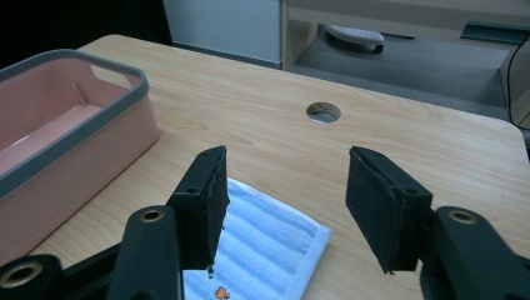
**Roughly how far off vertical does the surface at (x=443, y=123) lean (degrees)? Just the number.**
90

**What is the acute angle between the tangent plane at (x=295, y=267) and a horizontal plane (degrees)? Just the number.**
19

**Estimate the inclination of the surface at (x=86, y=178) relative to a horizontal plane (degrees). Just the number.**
83

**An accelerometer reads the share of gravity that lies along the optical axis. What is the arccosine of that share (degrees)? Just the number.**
45

